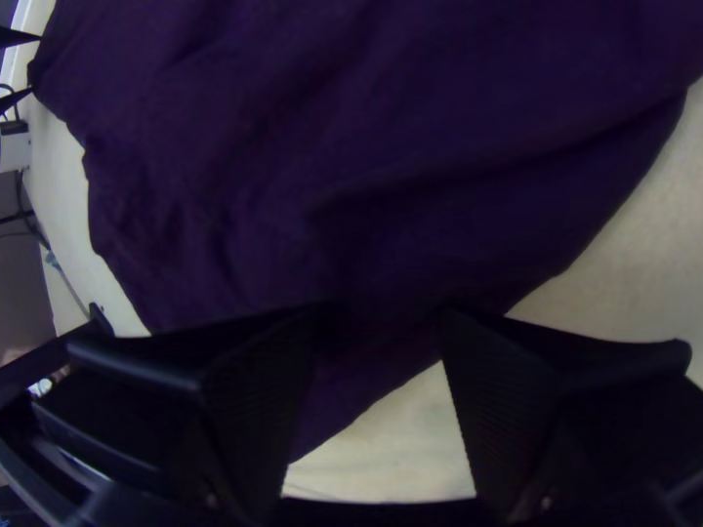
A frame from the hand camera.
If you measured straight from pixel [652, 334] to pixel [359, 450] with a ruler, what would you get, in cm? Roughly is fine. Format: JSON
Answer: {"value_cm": 16}
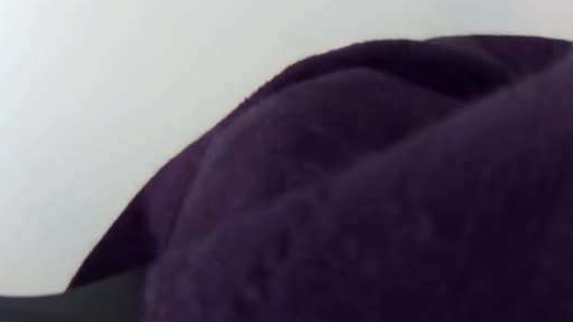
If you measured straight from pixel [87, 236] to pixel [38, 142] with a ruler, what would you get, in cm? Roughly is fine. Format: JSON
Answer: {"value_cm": 18}
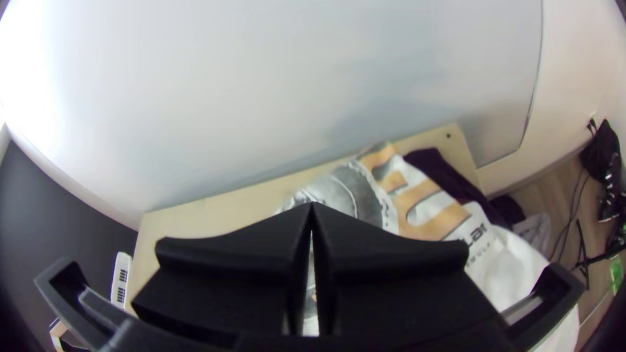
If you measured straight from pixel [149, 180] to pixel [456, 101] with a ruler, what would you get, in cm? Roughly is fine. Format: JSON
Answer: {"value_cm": 88}
